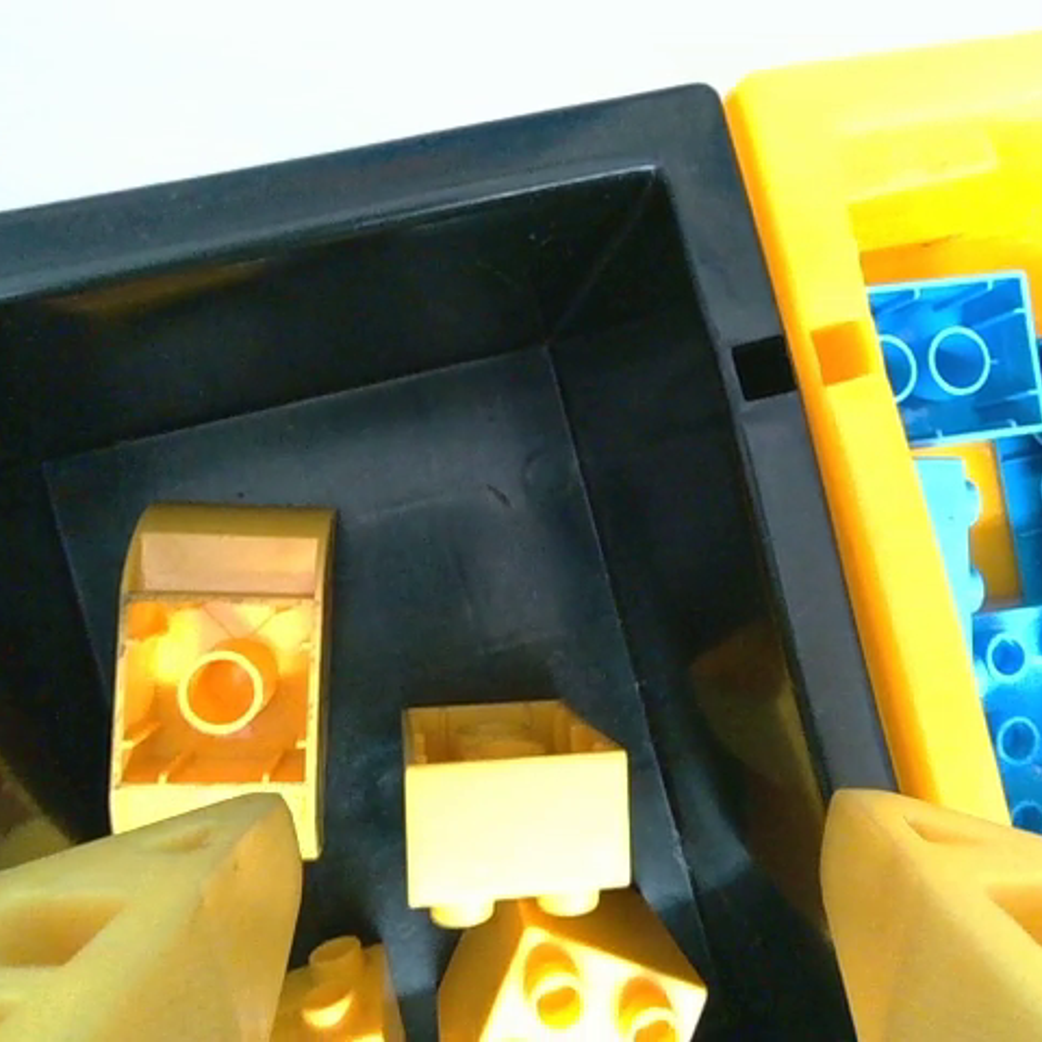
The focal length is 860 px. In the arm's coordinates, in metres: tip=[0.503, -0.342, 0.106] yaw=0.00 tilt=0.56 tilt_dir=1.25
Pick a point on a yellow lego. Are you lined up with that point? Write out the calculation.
Yellow lego: at (513, 786)
Spot straight below the gripper: (523, 783)
Offset right in the image ≈ -0.001 m
Offset up in the image ≈ 0.000 m
Image right, in the arm's axes = (cos(yaw), sin(yaw)) = (cos(0.00), sin(0.00)) = (1.000, 0.000)
Image up, in the arm's axes = (-sin(yaw), cos(yaw)) = (0.000, 1.000)
Move = offset right × image right + offset up × image up = -0.001 × (1.000, 0.000) + 0.000 × (0.000, 1.000) = (-0.001, 0.000) m
Target = tip + move = (0.503, -0.342) + (-0.001, 0.000) = (0.502, -0.342) m
Distance to move = √((-0.001)² + 0.000²) = 0.001 m
Lined up (within 0.02 m)? 0.001 < 0.02, so yes
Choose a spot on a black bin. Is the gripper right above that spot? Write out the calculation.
Black bin: at (493, 341)
Spot straight below the gripper: (523, 783)
Offset right in the image ≈ 0.001 m
Offset up in the image ≈ 0.074 m
Image right, in the arm's axes = (cos(yaw), sin(yaw)) = (cos(0.00), sin(0.00)) = (1.000, 0.000)
Image up, in the arm's axes = (-sin(yaw), cos(yaw)) = (0.000, 1.000)
Move = offset right × image right + offset up × image up = 0.001 × (1.000, 0.000) + 0.074 × (0.000, 1.000) = (0.001, 0.074) m
Target = tip + move = (0.503, -0.342) + (0.001, 0.074) = (0.504, -0.268) m
Distance to move = √(0.001² + 0.074²) = 0.074 m
Lined up (within 0.02 m)? 0.074 ≥ 0.02, so no
